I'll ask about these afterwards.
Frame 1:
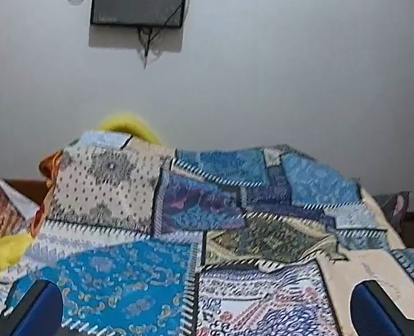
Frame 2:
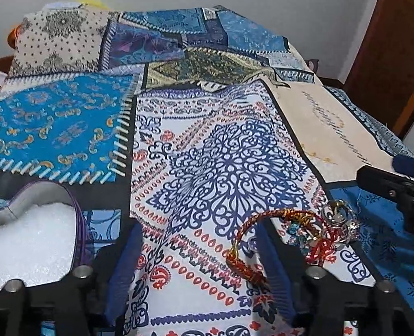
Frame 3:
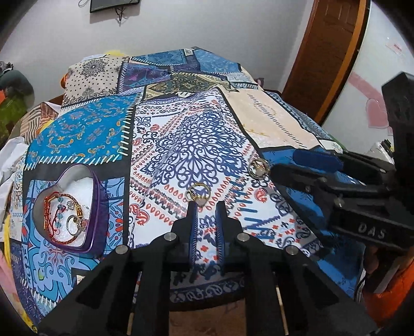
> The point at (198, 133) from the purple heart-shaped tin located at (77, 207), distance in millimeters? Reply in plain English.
Close to 159mm.
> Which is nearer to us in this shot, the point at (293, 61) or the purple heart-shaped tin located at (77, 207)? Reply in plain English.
The purple heart-shaped tin located at (77, 207) is nearer the lens.
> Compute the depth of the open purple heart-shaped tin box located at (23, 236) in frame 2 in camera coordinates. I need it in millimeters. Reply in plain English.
131mm or so.
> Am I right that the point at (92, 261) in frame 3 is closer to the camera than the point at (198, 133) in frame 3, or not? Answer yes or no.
Yes
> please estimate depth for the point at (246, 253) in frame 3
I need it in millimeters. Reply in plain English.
I'd say 68mm.
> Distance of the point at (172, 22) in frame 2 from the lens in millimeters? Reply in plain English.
That's 654mm.
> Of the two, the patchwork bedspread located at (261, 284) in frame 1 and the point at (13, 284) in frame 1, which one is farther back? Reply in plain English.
The patchwork bedspread located at (261, 284) in frame 1 is more distant.
